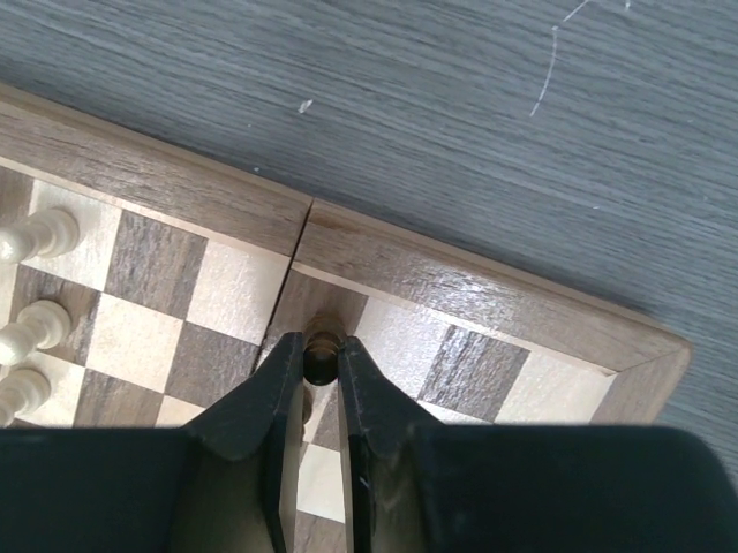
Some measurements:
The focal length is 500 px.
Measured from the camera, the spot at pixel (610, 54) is 17.6 centimeters away.
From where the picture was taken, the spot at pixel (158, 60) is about 16.7 centimeters away.
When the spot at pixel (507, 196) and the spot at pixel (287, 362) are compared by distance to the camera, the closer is the spot at pixel (287, 362).
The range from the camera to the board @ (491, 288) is 17.0 centimeters.
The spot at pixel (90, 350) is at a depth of 16.9 centimeters.
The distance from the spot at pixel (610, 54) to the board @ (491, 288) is 8.9 centimeters.
